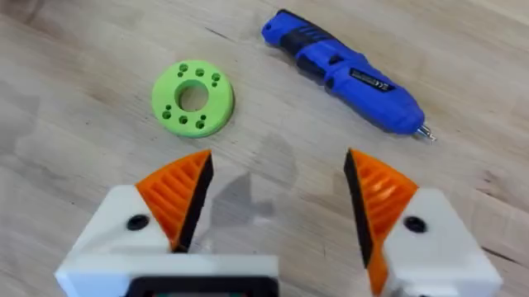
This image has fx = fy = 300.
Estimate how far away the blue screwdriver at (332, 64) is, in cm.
34.6
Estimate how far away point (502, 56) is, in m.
0.376
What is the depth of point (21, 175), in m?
0.336
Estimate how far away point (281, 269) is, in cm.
32.4
